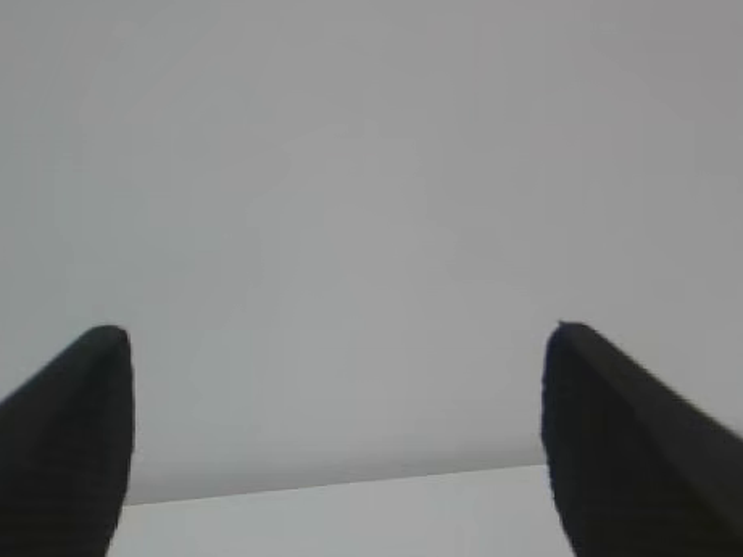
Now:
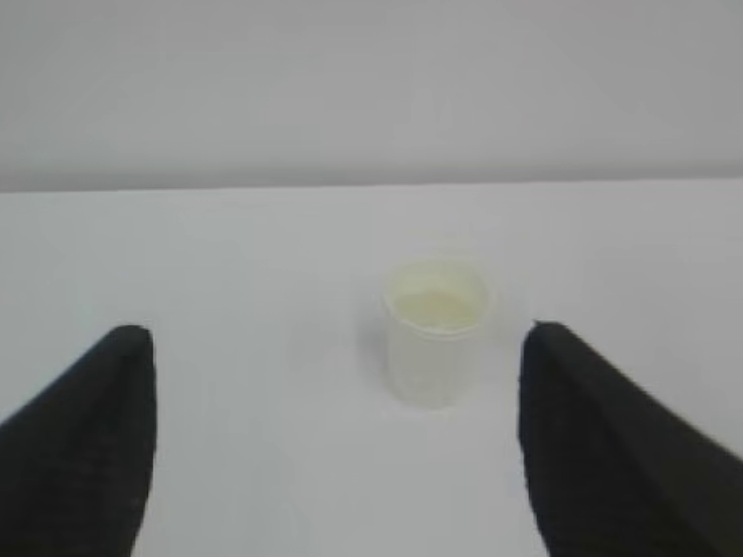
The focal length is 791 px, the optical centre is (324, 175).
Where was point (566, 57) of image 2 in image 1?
[451, 331]
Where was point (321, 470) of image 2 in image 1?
out of view
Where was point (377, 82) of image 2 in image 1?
[249, 370]
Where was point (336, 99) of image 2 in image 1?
[201, 392]
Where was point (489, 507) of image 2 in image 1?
out of view
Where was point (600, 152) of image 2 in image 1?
[502, 438]
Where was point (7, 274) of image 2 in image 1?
out of view
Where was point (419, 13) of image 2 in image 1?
[291, 289]
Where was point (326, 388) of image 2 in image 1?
out of view
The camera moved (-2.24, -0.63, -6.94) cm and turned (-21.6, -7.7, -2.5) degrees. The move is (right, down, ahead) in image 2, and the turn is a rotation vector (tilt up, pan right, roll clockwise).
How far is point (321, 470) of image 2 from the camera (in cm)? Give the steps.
Match in image 1: out of view, so can't triangulate
Estimated depth: about 50.8 cm
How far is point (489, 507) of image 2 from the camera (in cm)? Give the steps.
Match in image 1: out of view, so can't triangulate
Estimated depth: about 48.9 cm
